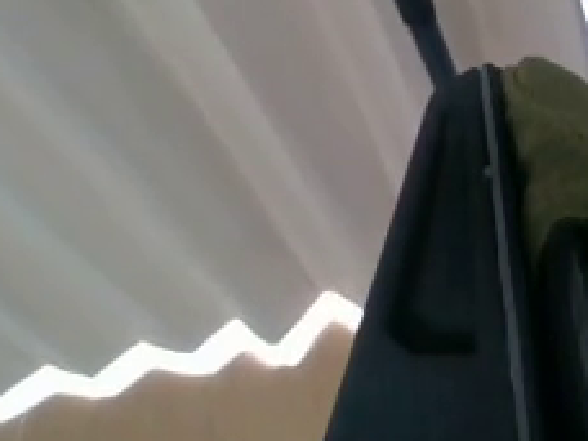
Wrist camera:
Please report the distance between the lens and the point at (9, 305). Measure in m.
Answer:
1.38 m
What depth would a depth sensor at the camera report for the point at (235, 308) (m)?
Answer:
1.39 m
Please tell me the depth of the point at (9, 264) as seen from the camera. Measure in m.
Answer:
1.30 m
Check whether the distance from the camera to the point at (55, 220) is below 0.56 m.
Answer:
nope
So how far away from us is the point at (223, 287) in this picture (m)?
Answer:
1.35 m
